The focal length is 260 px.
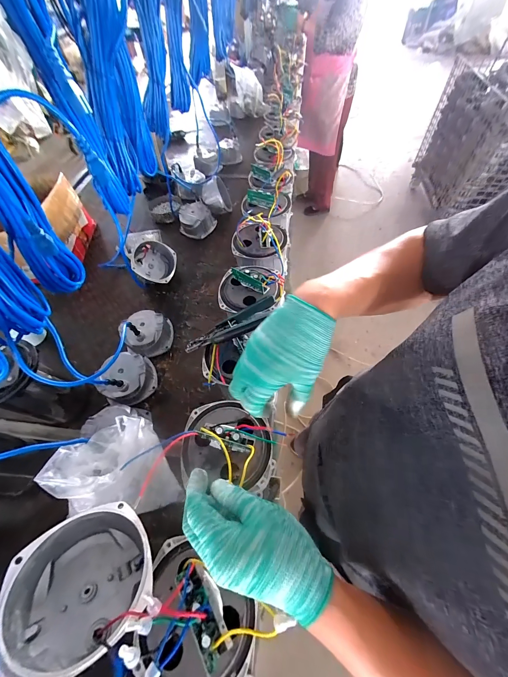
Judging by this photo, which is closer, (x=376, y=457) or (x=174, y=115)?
(x=376, y=457)

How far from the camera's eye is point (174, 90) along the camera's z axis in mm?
938

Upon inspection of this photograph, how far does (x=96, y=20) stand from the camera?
455mm

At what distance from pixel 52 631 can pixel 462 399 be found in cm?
47.4

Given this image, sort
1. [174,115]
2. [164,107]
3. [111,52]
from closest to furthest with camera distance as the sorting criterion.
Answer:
1. [111,52]
2. [164,107]
3. [174,115]

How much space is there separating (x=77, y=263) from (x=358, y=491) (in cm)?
59.7

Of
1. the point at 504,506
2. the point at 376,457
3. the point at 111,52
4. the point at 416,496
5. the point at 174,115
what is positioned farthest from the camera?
the point at 174,115

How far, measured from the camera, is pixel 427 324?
243 mm

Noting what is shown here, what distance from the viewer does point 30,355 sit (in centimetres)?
51.9

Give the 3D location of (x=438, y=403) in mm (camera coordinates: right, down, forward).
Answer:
(147, 52, 206)

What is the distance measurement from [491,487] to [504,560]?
1.53 inches

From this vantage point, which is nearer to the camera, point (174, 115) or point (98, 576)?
point (98, 576)

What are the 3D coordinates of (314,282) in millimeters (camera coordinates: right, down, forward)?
(74, -69, 316)

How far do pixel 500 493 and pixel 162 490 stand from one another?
0.536 meters

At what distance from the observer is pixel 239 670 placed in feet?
0.872

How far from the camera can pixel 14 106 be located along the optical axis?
1.108 ft

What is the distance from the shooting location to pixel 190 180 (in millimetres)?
1134

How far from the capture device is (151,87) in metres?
0.750

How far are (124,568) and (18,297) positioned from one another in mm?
414

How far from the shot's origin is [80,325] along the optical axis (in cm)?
80.4

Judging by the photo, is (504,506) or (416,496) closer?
(504,506)

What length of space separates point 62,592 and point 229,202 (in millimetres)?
1163

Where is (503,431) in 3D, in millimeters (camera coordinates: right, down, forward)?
(156, 58, 161)
